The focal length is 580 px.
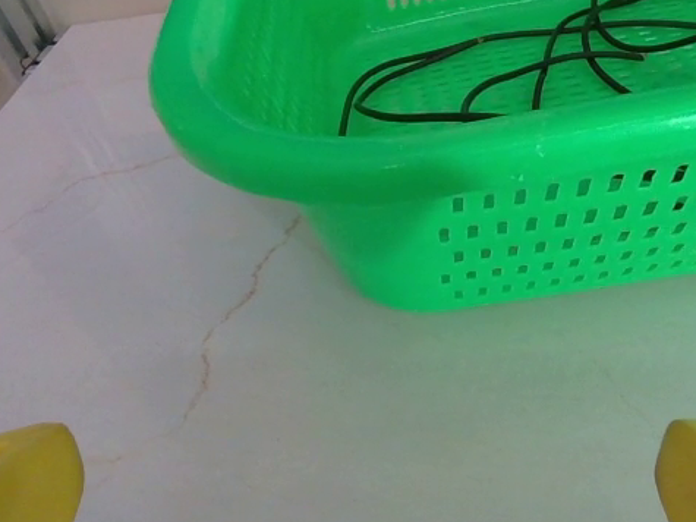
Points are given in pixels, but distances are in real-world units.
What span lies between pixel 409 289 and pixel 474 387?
0.036 m

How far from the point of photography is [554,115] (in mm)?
101

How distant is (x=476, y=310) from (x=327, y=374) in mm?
54

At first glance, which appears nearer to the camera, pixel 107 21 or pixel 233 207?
pixel 233 207

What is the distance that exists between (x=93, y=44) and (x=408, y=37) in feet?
0.749

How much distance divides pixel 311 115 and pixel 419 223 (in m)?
0.111

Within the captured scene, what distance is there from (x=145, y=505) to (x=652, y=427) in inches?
5.77

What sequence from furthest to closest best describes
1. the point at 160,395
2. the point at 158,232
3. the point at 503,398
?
the point at 158,232, the point at 160,395, the point at 503,398

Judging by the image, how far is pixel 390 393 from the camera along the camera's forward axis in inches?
7.13

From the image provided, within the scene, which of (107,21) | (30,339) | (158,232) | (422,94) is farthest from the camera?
(107,21)

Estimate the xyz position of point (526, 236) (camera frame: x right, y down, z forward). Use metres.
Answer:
(0.047, -0.006, 0.149)

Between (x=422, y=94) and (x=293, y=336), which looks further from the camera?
(x=422, y=94)

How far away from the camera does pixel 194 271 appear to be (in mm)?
231

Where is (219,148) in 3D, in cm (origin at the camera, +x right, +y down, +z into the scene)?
(-2.7, -2.3, 12.0)

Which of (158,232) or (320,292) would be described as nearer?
(320,292)

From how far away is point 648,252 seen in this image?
0.165 metres

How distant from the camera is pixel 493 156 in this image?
0.335 feet

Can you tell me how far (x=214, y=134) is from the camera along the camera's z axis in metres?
0.123

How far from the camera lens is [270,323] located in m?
0.207

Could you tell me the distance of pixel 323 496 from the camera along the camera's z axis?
0.164m

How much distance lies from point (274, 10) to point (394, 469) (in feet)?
0.578

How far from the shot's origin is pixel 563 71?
0.888 ft

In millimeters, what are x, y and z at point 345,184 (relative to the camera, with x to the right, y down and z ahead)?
(-1, -14, 107)
